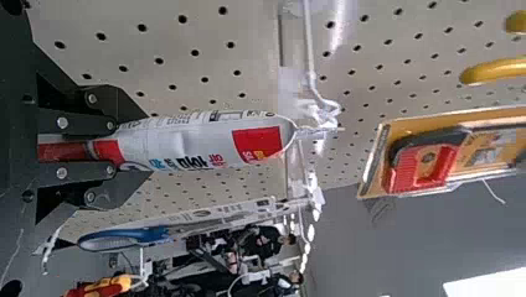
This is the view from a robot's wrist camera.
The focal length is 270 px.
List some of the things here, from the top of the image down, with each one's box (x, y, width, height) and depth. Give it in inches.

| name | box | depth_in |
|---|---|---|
| yellow plastic handle | [459, 56, 67, 29] | 6.2 |
| red tool in packaging | [38, 110, 260, 61] | 4.5 |
| red tool in packaging | [383, 127, 87, 66] | 11.1 |
| blue handled scissors | [78, 212, 174, 40] | 10.8 |

